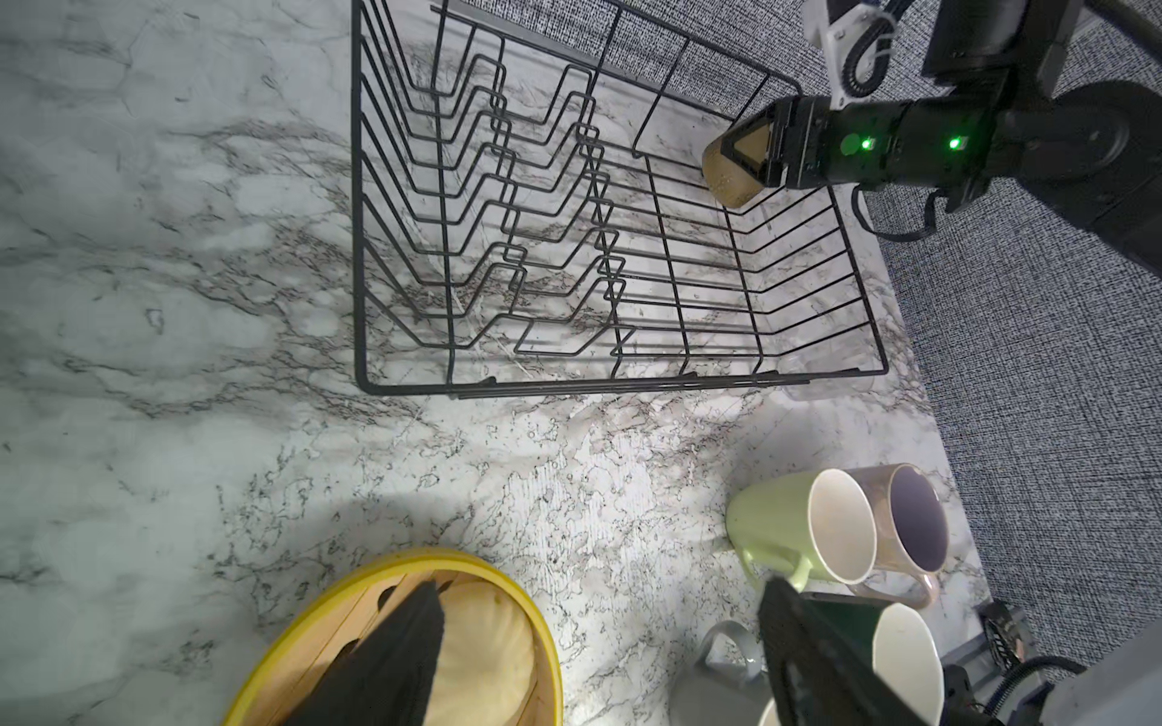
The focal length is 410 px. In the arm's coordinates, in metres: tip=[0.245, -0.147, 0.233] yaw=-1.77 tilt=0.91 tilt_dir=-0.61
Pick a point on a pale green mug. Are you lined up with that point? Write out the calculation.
Pale green mug: pixel (800, 523)
Where the gripper would land if lowered straight down: (460, 562)
Gap right in the picture ~ 0.247 m
Gap up in the picture ~ 0.018 m
Picture right, in the arm's axes = (cos(yaw), sin(yaw)) = (cos(-1.77), sin(-1.77)) = (-0.198, -0.980)
Picture up, in the arm's axes = (-sin(yaw), cos(yaw)) = (0.980, -0.198)
Move = gap right * picture right + gap up * picture up = 0.247 * (-0.198, -0.980) + 0.018 * (0.980, -0.198) = (-0.031, -0.246) m
Target = tip + move = (0.245, -0.147) + (-0.031, -0.246) = (0.214, -0.393) m
Distance to move = sqrt((-0.031)**2 + (-0.246)**2) = 0.248 m
Lined up (within 0.02 m)? 0.248 >= 0.02, so no
